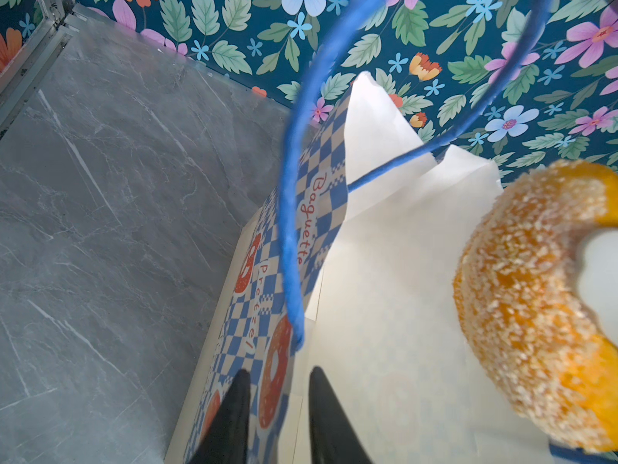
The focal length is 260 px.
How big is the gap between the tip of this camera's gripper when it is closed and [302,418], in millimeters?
232

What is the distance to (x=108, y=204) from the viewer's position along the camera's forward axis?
1.010 feet

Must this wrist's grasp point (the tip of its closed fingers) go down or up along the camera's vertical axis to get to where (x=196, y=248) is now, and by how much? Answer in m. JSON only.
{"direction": "up", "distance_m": 0.031}

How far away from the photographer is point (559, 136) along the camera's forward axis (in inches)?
23.96

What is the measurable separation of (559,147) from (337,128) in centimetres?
73.5

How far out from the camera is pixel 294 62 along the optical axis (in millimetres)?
480

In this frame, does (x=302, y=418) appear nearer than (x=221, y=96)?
Yes

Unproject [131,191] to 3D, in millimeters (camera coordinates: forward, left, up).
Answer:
(327, 240, 50)

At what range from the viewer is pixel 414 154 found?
18.0cm

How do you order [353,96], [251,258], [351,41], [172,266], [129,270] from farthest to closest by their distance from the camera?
[351,41] → [172,266] → [129,270] → [251,258] → [353,96]

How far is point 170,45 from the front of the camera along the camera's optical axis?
0.45 meters

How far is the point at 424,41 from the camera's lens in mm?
457

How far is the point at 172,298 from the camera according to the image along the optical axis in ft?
1.02

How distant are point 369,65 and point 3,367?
63.0 cm

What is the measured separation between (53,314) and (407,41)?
0.61 meters

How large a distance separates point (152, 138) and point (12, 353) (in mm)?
289

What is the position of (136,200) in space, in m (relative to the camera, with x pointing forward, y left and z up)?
(0.327, 0.233, 0.040)

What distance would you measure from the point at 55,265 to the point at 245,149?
30.6 centimetres

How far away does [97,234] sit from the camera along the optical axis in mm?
291

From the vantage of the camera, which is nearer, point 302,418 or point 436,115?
point 302,418

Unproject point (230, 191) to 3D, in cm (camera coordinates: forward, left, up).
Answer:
(40.4, 12.7, 6.0)

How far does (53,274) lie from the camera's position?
25.7 centimetres

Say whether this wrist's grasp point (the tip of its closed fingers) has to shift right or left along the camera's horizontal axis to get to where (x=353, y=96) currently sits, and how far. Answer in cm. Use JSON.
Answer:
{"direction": "right", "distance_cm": 3.6}

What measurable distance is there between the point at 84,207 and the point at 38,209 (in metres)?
0.04

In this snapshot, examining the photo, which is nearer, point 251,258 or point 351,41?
point 251,258

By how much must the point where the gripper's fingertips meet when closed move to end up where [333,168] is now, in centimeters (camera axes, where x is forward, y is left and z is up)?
(3.3, -2.2, 8.0)

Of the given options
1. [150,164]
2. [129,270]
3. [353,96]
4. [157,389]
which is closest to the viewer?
[353,96]
